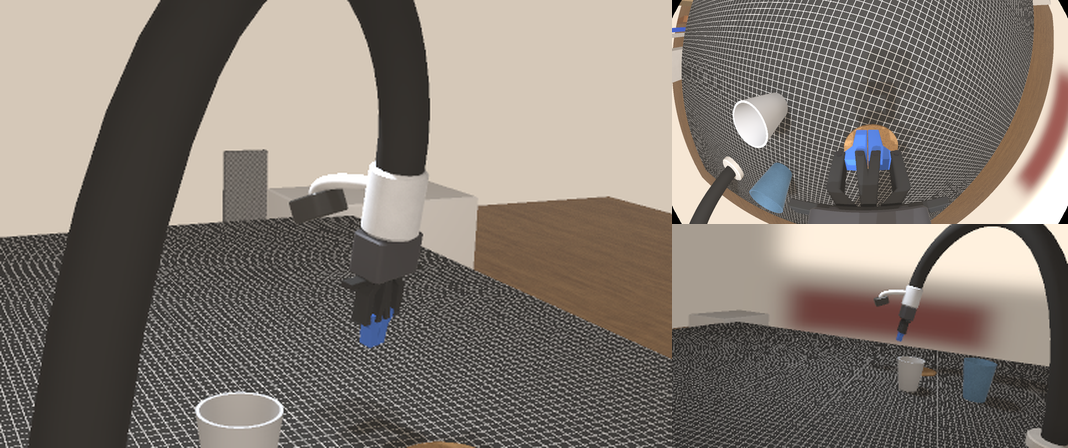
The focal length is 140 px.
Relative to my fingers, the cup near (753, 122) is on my left.
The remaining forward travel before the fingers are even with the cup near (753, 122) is 1.7 in.
